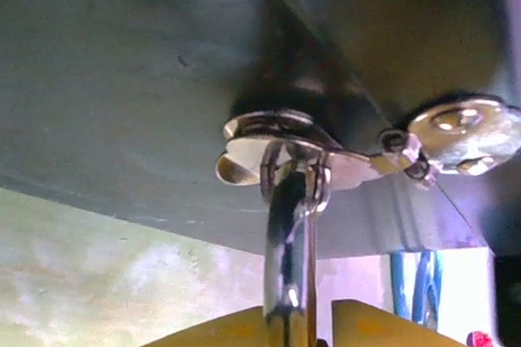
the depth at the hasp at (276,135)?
~8.0 cm
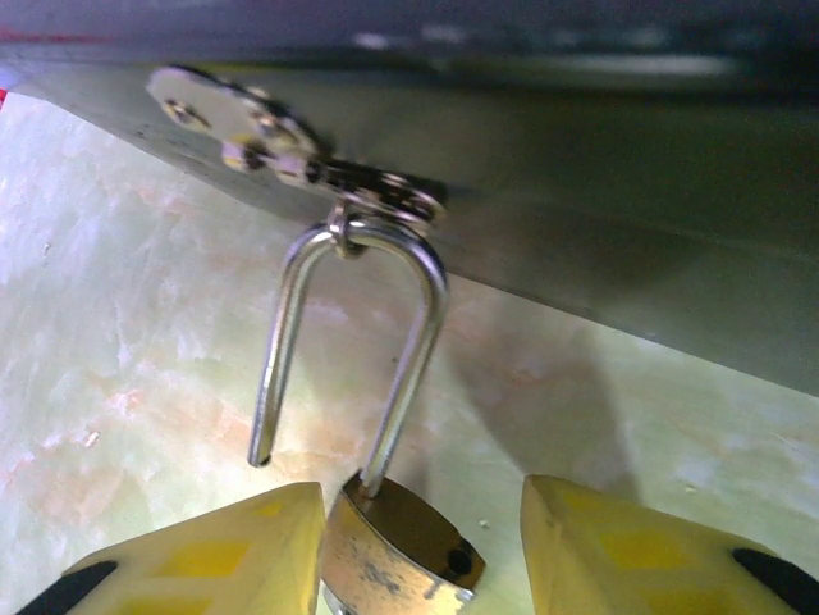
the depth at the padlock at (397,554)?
~8.8 cm
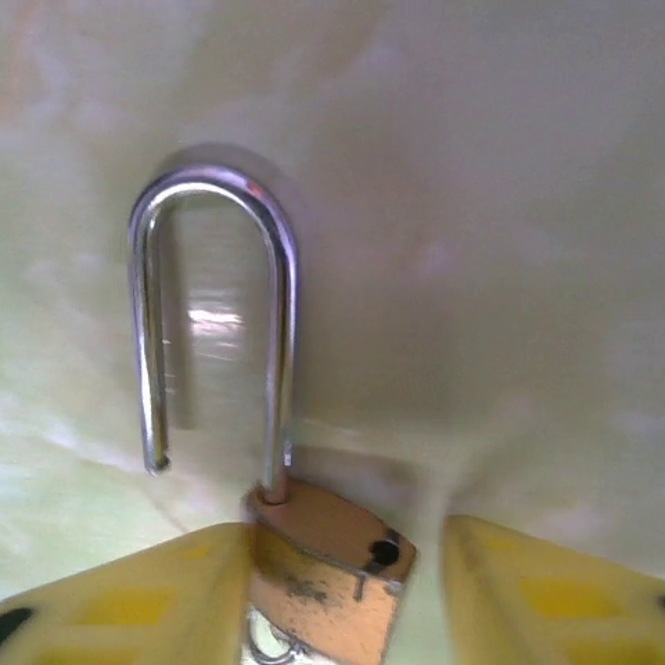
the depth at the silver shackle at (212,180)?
~6.9 cm
